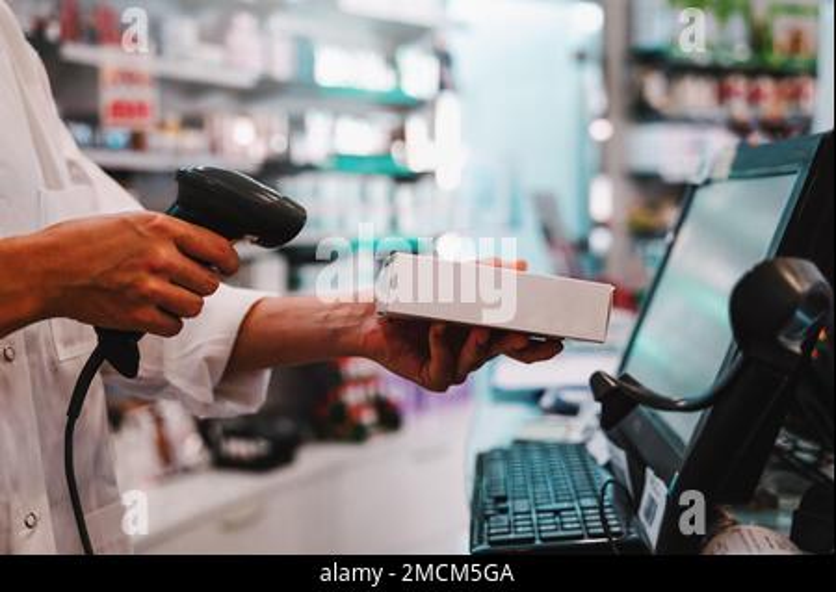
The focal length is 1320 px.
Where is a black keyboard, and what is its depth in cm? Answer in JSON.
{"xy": [541, 500], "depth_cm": 124.8}
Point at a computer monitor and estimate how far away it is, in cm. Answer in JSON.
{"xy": [706, 288], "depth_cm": 131.5}
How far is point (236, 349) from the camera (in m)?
1.36
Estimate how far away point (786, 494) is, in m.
1.31
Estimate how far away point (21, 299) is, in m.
1.04
